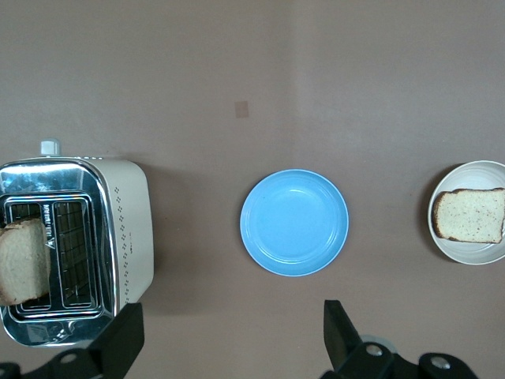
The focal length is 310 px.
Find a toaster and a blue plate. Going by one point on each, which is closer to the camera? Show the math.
Toaster: at (118, 229), depth ~ 41.0 cm
Blue plate: at (294, 222), depth ~ 57.2 cm
Depths: 41.0 < 57.2
Answer: toaster
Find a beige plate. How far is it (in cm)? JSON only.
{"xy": [474, 253], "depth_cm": 58.2}
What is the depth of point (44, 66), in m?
0.536
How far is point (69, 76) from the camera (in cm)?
53.9
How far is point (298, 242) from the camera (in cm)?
57.5
